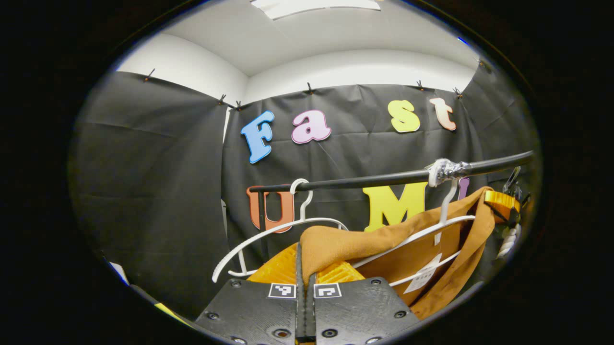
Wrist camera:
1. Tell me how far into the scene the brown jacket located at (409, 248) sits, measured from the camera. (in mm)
Approximately 125 mm.
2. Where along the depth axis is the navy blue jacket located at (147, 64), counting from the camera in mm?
Not visible.
